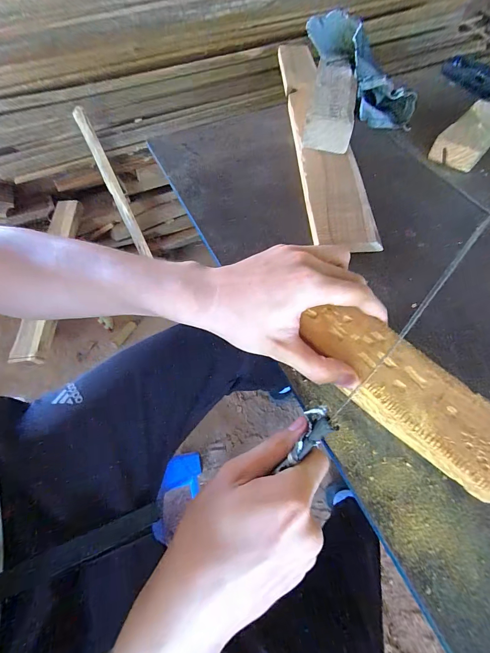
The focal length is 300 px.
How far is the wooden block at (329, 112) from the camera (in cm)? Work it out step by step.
Edges: (341, 59), (324, 152)
True size: about 13.1 cm
Size in pixels = sqrt((341 - 324)^2 + (152 - 59)^2) = 95 px
Distance from the camera = focal length * true size / size in pixels = 300 * 13.1 / 95 = 41.4 cm
